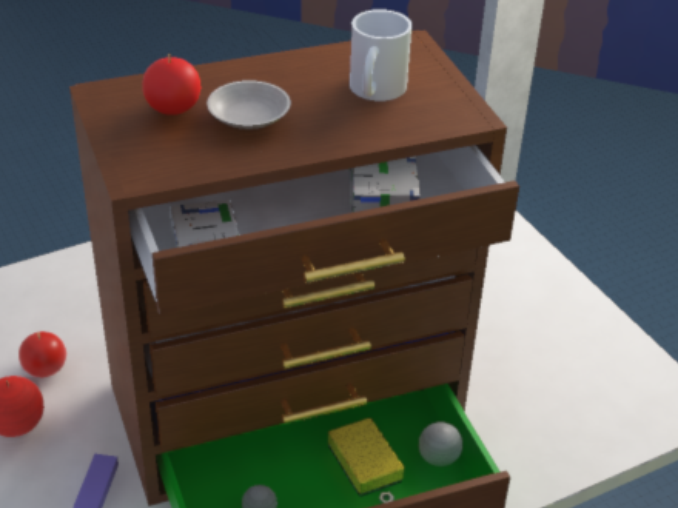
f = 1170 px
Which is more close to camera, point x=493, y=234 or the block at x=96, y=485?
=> Point x=493, y=234 is closest.
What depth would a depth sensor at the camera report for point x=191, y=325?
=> It's roughly 1.30 m from the lens.
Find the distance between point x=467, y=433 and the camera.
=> It's roughly 1.51 m from the lens.
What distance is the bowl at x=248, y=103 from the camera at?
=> It's roughly 1.32 m from the lens.
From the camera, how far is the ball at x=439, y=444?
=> Approximately 1.49 m.
